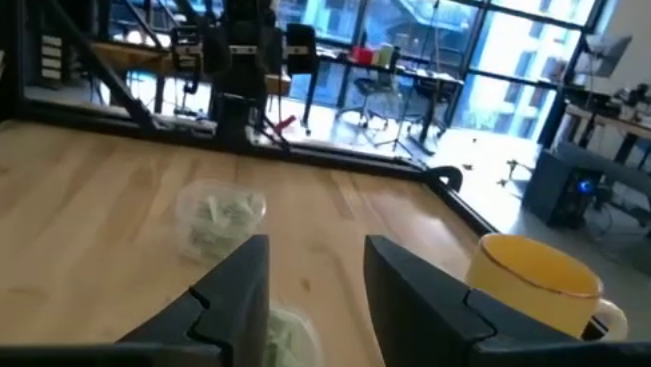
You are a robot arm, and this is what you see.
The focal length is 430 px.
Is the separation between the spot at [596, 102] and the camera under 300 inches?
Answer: yep
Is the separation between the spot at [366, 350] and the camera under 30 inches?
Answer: yep
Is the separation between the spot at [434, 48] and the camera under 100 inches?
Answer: nope
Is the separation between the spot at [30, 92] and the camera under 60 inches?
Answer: yep
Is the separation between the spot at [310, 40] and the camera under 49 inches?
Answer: yep
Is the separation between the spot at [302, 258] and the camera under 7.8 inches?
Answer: nope
